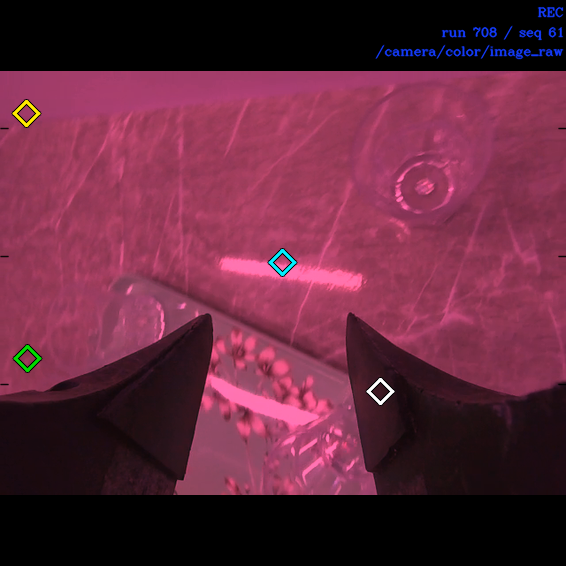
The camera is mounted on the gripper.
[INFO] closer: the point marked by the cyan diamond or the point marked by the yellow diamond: the point marked by the cyan diamond
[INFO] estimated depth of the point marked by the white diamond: 89 millimetres
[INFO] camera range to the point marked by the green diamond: 522 millimetres
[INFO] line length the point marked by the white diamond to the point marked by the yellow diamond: 672 millimetres
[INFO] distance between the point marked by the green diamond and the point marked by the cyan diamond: 450 millimetres
